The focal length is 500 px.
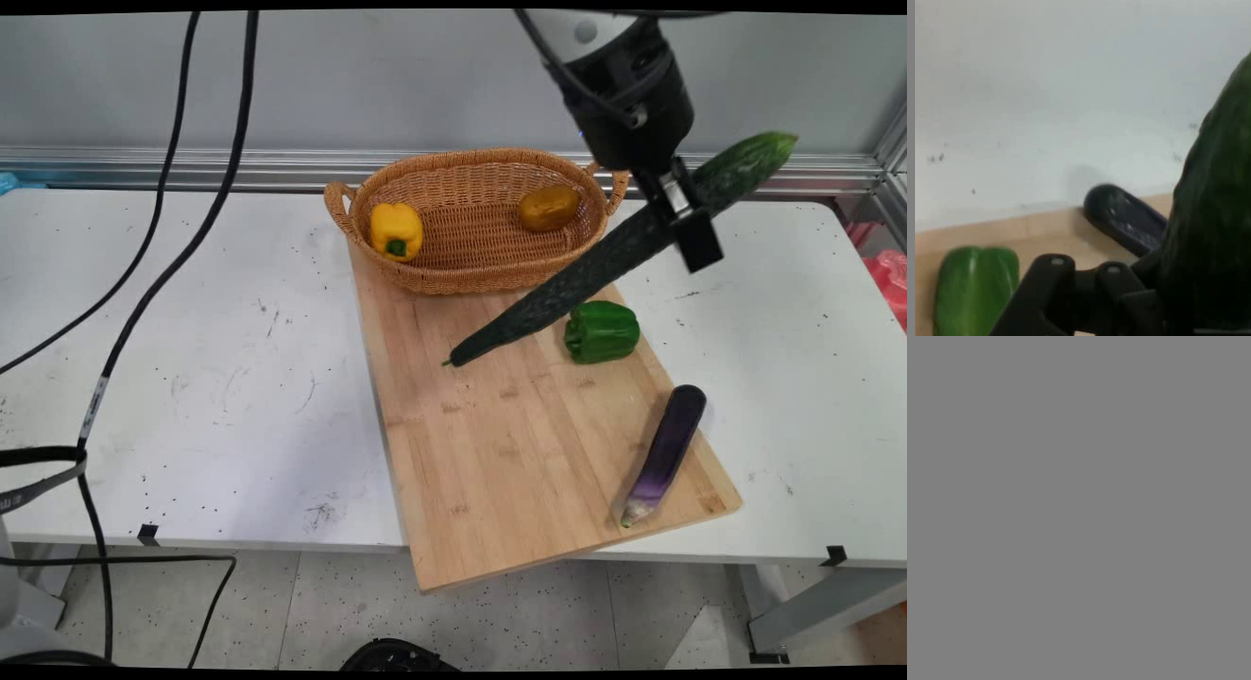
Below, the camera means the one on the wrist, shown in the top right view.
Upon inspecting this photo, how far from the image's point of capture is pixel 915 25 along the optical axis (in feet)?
1.656

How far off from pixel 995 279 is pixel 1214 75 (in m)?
0.311

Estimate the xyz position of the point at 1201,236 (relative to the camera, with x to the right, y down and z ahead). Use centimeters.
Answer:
(2.6, 1.5, 11.1)

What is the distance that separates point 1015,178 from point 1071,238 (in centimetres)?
8.0

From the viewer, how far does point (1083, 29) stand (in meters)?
0.523

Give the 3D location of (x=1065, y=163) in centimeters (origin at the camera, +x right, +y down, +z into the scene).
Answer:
(-1.7, -0.4, 48.2)

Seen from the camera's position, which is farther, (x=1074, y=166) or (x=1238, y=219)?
(x=1074, y=166)

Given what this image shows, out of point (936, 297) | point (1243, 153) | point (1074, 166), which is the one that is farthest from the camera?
point (1074, 166)

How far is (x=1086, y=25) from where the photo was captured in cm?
52.5

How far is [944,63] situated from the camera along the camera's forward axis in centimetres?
49.7

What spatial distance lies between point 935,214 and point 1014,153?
0.295 ft

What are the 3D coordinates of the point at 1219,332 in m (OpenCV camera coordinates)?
(0.030, 0.036, 0.109)

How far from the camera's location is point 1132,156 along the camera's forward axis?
491mm

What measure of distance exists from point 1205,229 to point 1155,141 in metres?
0.392

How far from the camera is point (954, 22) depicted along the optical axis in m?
0.509

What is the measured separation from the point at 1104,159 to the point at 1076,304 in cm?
35.1

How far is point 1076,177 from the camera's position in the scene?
479 mm

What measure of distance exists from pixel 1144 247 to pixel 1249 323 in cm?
30.8

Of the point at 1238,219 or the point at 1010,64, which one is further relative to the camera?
the point at 1010,64

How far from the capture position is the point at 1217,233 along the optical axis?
0.108 meters

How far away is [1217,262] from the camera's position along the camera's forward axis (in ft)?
0.358

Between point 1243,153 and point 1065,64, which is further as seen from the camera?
point 1065,64

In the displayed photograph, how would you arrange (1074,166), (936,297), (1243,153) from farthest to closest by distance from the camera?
(1074,166) > (936,297) > (1243,153)
